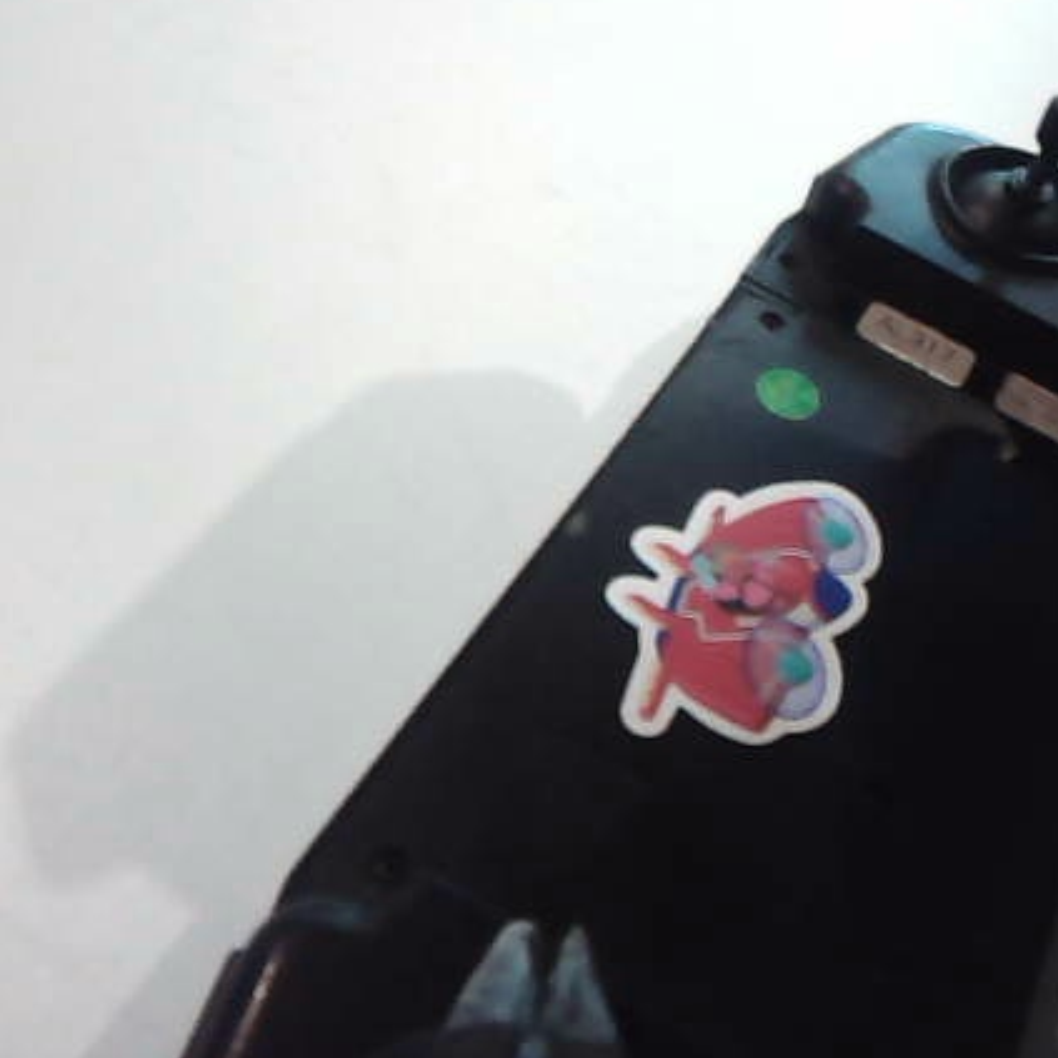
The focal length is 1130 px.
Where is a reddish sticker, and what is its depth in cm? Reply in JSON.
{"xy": [751, 591], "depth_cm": 14.8}
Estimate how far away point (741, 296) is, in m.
0.180
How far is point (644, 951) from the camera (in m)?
0.117
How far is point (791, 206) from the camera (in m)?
0.243
